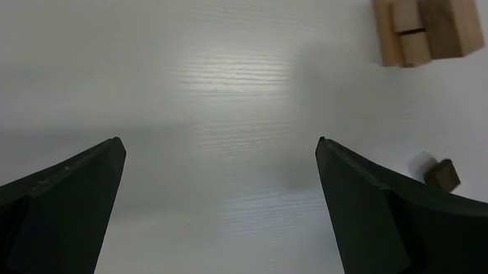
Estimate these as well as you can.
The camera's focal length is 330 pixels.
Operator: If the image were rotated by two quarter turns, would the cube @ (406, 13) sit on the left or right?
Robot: Left.
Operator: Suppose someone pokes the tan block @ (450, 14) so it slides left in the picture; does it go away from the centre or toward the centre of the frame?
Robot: Toward the centre.
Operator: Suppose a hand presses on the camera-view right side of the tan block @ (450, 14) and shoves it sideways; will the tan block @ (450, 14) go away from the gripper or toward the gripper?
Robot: Toward the gripper.
